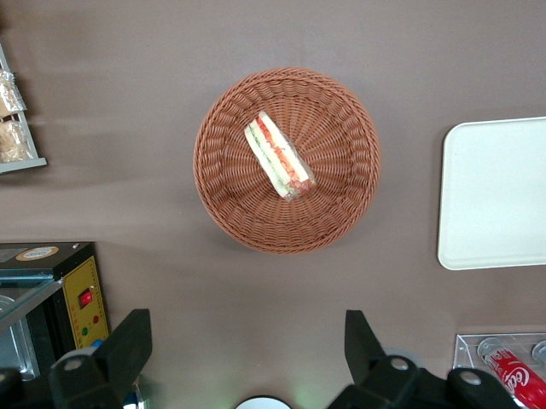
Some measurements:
Is distance camera to the pale triangular sandwich wedge at (279, 158) smaller than 0.3 metres? Yes or no?
Answer:
No.
the depth at the round reddish-brown wicker basket at (224, 128) in m? Leave out the unit.
Answer:
0.537
Tell me the distance between the round reddish-brown wicker basket at (224, 128) and the table at (128, 256). (in m) Leave out the unit.
Answer:
0.309
